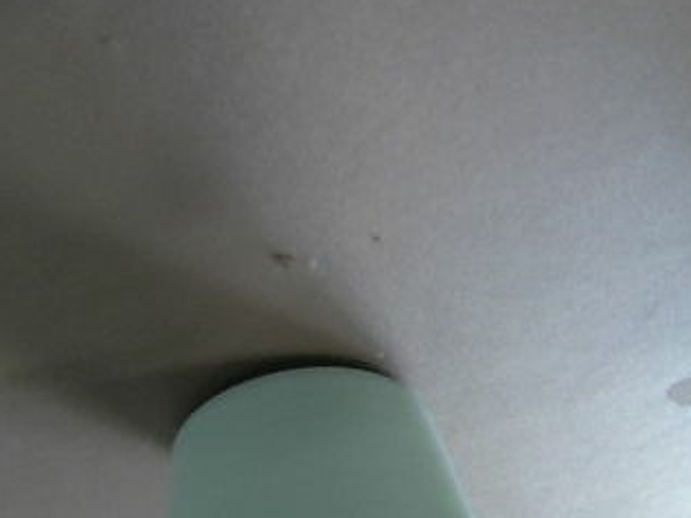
- point-to-point distance the point at x=560, y=424–the point at x=108, y=255 (metres): 0.124
- point-to-point distance the point at x=334, y=148–the point at x=510, y=466 (metres): 0.127
- point-to-point distance the point at x=628, y=350–the point at x=211, y=82 (metres): 0.119
- farther from lens, the point at x=108, y=255 or the point at x=560, y=424: point at x=560, y=424
- depth at the point at x=492, y=172 (metres): 0.173
- camera depth of the point at x=628, y=350 (metres): 0.224
